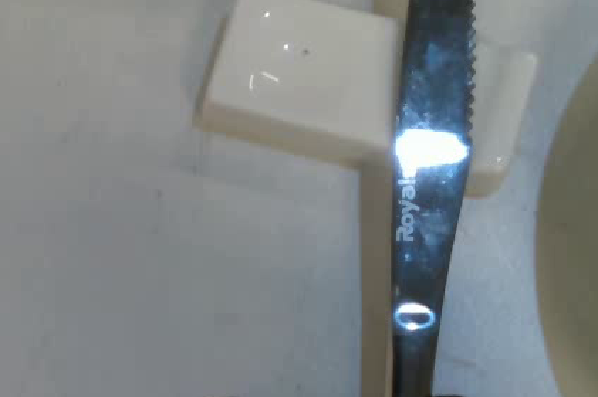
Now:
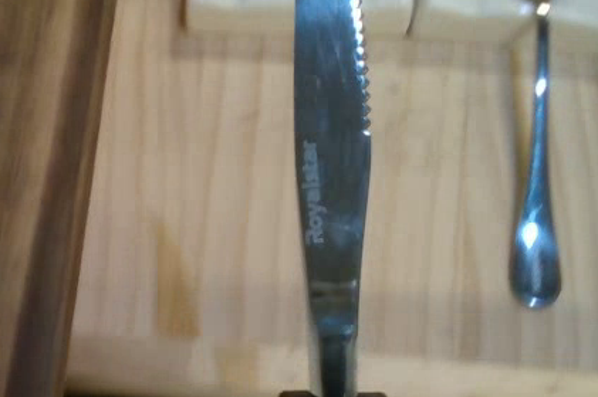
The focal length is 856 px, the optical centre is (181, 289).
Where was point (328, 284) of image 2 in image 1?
moved
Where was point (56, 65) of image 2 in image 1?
out of view
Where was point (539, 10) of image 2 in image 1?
out of view
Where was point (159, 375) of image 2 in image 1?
out of view
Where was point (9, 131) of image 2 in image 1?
out of view
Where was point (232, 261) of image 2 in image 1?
out of view
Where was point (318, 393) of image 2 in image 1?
on the gripper
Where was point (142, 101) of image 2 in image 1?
out of view
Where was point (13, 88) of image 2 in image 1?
out of view
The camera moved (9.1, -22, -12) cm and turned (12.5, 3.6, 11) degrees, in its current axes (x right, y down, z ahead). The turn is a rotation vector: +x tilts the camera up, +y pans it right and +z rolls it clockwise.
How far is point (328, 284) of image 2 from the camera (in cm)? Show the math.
Match in image 1: it moved, so can't triangulate
Depth by eye ≈ 16.8 cm
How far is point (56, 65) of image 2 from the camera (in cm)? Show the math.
Match in image 1: out of view, so can't triangulate
Depth by eye ≈ 29.4 cm
